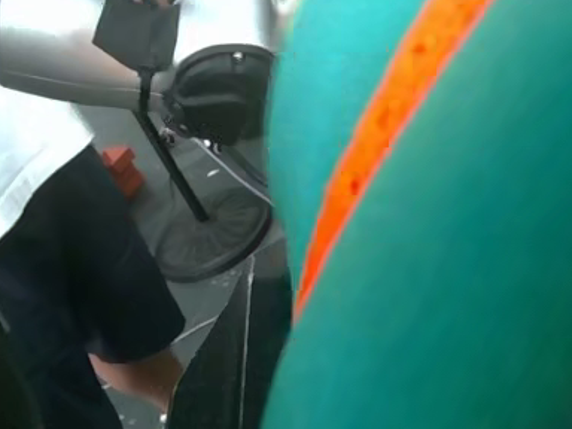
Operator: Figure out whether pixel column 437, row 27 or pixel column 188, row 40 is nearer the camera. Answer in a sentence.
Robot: Between pixel column 437, row 27 and pixel column 188, row 40, the nearer to the camera turns out to be pixel column 437, row 27.
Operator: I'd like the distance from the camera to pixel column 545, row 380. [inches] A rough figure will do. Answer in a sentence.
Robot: In camera coordinates, pixel column 545, row 380 has a depth of 2 inches.
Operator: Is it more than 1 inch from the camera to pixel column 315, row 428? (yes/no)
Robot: yes
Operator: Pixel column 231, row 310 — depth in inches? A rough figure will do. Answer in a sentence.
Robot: Relative to the camera, pixel column 231, row 310 sits at a depth of 3 inches.
